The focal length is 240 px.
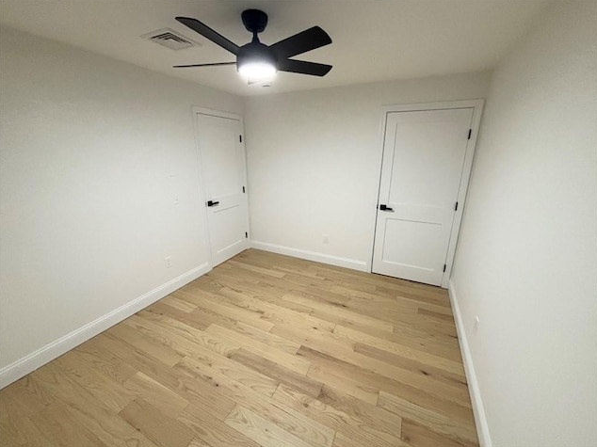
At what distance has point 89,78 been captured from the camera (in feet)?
6.16

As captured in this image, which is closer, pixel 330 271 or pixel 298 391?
pixel 298 391

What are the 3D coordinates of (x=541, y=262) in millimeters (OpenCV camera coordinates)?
(1019, 162, 1004)

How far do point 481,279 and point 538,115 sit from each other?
1.09 m

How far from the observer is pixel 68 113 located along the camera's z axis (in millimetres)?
1797

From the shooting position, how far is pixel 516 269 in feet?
4.00

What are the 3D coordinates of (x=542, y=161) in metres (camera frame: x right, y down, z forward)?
(1.13, -0.29, 1.11)

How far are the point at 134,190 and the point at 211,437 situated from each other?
6.79 feet

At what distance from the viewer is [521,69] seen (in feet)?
4.99

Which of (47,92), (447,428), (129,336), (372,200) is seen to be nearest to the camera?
(447,428)

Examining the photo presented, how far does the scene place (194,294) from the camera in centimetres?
276

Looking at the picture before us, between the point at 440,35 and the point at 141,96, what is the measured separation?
2471 mm

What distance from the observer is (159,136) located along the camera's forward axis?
2436mm

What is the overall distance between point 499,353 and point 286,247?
9.18 ft

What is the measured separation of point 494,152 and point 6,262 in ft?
11.6

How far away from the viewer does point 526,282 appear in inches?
43.4

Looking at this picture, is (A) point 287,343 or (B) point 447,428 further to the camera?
(A) point 287,343

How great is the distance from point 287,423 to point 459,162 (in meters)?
2.73

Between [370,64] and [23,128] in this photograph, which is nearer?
[23,128]

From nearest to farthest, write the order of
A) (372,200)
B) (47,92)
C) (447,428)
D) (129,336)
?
(447,428), (47,92), (129,336), (372,200)

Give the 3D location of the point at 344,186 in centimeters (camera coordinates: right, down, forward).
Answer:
(59, -47, 310)

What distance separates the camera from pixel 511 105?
62.9 inches

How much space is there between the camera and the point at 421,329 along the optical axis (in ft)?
7.22
